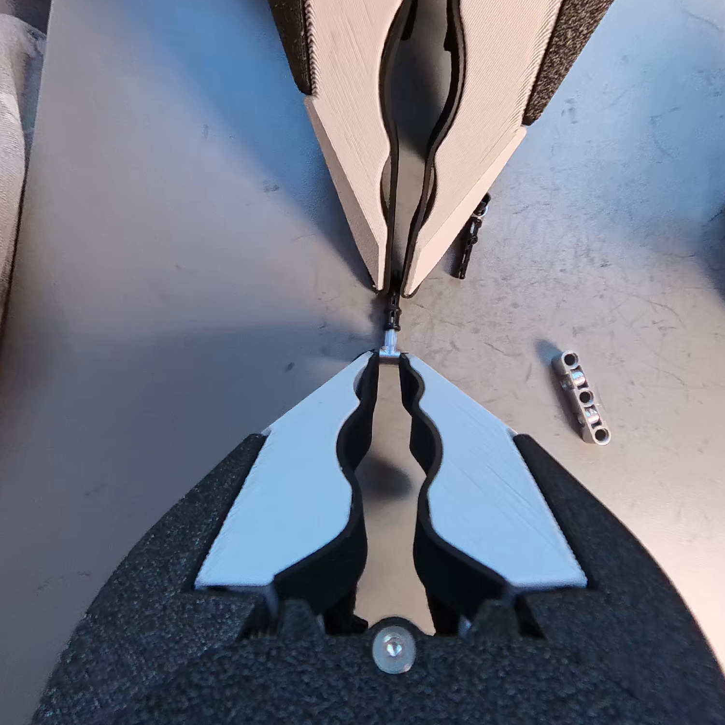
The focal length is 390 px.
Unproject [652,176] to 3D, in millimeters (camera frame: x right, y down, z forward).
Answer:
(129, -81, 170)

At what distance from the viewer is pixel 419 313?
0.16 meters

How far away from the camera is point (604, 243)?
0.17 meters

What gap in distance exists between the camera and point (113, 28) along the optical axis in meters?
0.18

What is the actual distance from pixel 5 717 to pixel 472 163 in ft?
0.79

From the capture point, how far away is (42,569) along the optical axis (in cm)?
14.3

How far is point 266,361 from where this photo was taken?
0.512 feet

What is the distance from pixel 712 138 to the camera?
0.17 m

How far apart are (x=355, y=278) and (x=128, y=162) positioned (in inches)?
3.87

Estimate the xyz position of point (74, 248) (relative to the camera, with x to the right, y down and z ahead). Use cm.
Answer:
(-10.8, -4.2, 16.3)

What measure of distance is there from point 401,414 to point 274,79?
146mm

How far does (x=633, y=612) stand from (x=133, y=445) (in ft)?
0.52

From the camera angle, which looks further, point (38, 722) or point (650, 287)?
point (650, 287)

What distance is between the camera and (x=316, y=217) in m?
0.17

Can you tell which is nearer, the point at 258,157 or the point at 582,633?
the point at 582,633

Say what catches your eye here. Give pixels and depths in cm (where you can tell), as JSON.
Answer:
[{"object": "thin black rod", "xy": [470, 237]}, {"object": "black pin", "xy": [392, 313], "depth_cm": 15.5}]

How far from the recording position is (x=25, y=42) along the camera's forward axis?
18.1 centimetres
